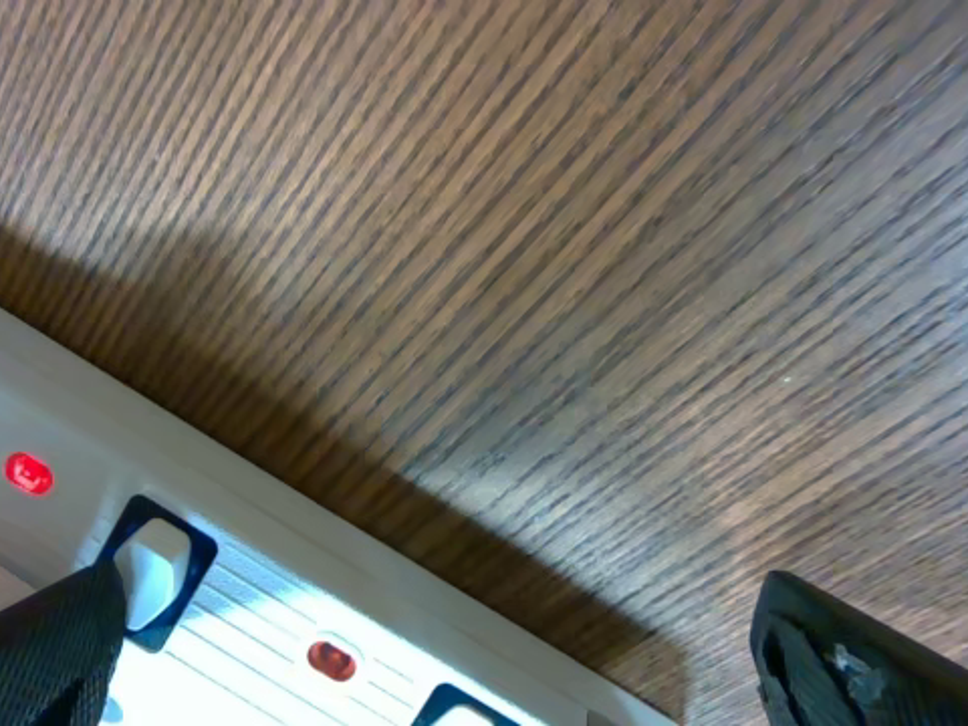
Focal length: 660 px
In the wrist-mounted camera's frame, is an up or a down shift needed to point at the red indicator at 31,476?
From the wrist cam's viewpoint, getting the tool on the red indicator at 31,476 means going up.

Project the fingertip-to-red indicator at 31,476 vector onto the approach axis: how long is it (cm)?
Measured along the approach axis, the fingertips are short of the red indicator at 31,476 by 1.0 cm.

By how much, and which way, is the red indicator at 31,476 off to the side of the gripper (cm)?
Seen from the wrist camera, the red indicator at 31,476 is offset from the fingertips by 6.2 cm to the left.

